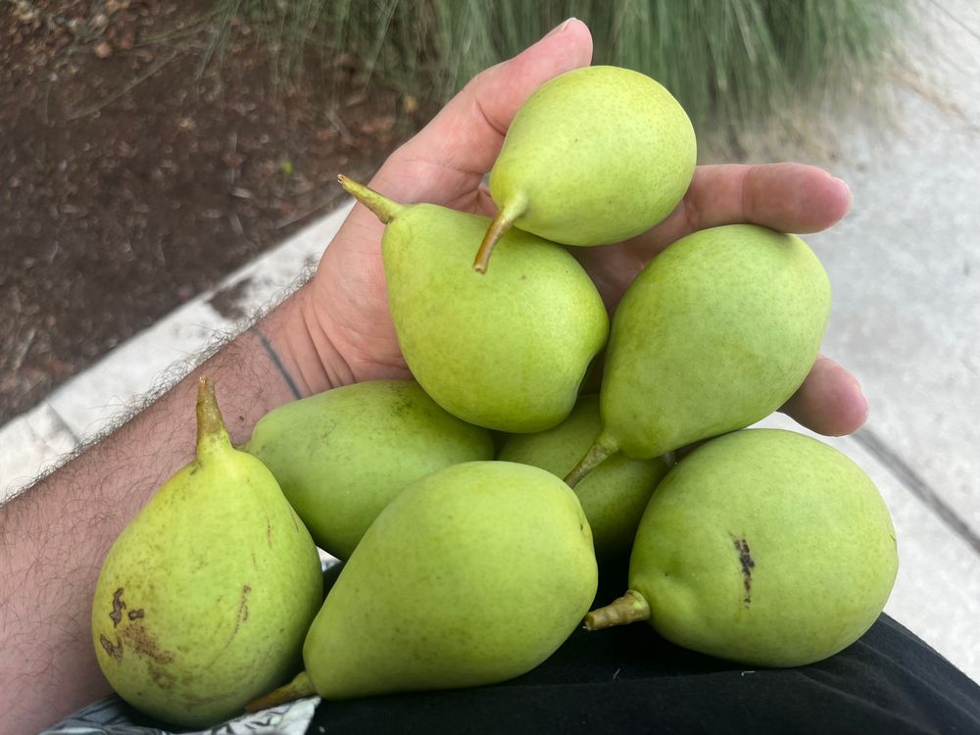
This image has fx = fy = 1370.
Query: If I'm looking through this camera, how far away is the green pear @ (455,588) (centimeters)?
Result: 34.2cm
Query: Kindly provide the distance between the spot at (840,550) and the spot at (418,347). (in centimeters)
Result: 12.6cm
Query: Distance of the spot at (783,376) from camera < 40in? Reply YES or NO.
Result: YES
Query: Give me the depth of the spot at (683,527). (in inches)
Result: 14.4in
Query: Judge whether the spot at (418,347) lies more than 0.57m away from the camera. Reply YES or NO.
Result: NO
